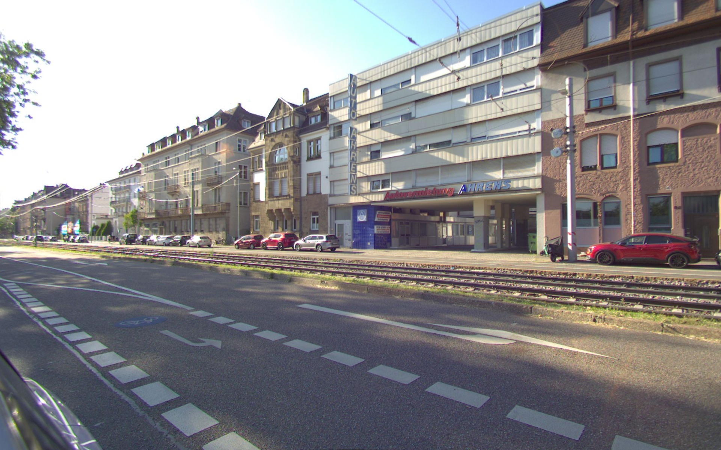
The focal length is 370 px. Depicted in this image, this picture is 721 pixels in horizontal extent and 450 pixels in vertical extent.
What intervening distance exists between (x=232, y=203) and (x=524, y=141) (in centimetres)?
3888

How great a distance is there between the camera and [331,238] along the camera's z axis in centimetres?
3146

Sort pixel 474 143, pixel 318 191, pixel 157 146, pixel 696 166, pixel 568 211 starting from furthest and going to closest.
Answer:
pixel 157 146, pixel 318 191, pixel 474 143, pixel 568 211, pixel 696 166

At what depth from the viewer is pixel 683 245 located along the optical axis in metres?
16.0

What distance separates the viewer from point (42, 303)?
7576 millimetres

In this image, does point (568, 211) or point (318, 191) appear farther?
point (318, 191)

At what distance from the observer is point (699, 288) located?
985cm

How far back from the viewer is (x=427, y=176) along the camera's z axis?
29.9 m

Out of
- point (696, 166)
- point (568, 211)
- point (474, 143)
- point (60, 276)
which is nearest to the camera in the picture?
point (60, 276)

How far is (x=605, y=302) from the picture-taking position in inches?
333

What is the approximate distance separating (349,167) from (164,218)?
43.1 metres

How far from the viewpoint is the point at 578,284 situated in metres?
10.4

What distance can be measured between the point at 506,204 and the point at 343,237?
14.9 metres

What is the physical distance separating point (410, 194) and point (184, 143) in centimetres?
4356

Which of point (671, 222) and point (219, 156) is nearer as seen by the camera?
point (671, 222)

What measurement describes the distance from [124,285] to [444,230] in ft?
121

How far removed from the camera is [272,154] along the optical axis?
1662 inches

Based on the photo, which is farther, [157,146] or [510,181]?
[157,146]

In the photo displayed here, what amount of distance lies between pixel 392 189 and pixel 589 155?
14.6m

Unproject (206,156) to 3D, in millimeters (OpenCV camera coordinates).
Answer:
(-21332, -9394, 53915)

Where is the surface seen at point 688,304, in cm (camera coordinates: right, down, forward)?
(686, 161, 771)

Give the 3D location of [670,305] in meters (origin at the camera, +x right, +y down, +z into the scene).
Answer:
(6.59, 1.65, 7.81)

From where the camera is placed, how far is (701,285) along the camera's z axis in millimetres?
10358
